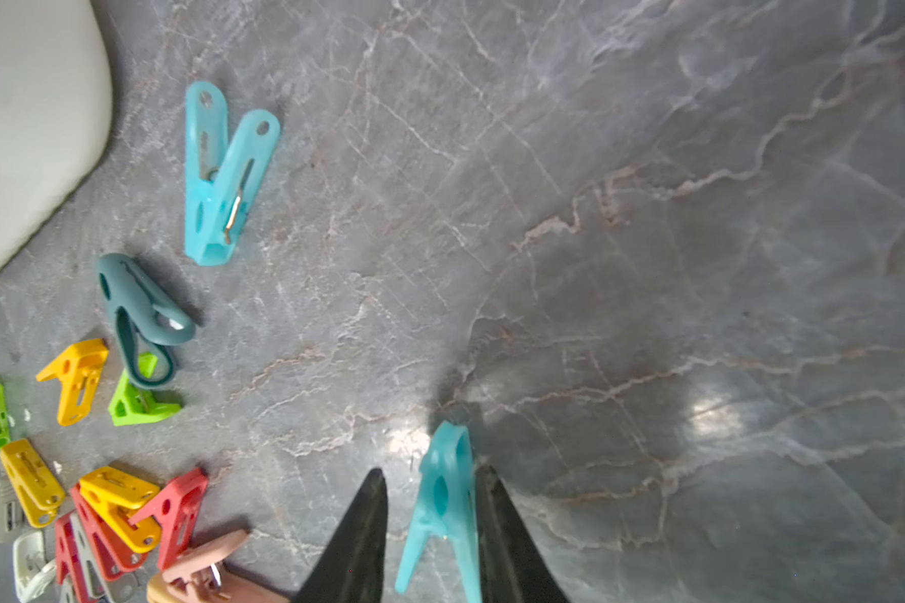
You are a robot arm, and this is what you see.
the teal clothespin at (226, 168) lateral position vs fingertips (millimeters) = left 64
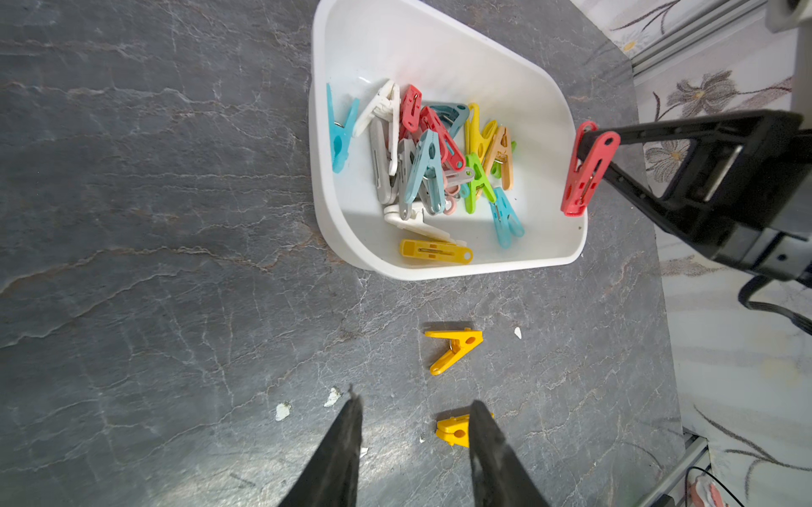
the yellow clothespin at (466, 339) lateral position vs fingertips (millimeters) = right 45
